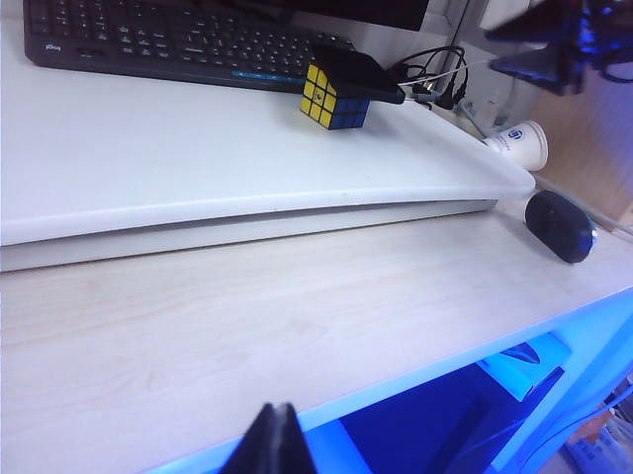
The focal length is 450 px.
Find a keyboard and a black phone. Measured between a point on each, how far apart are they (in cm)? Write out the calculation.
Keyboard: at (157, 40), depth ≈ 51.2 cm
Black phone: at (358, 71), depth ≈ 51.9 cm
Gap in the image plane ≈ 23.1 cm
Depth gap = 51.9 − 51.2 = 0.7 cm
Distance = √(gap in the image plane² + depth gap²) = √(23.1² + 0.7²) = 23.1 cm
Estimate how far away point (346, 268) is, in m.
0.409
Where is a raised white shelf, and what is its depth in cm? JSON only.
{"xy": [197, 167], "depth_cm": 37.2}
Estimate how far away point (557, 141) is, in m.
0.679
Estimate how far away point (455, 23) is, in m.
0.924
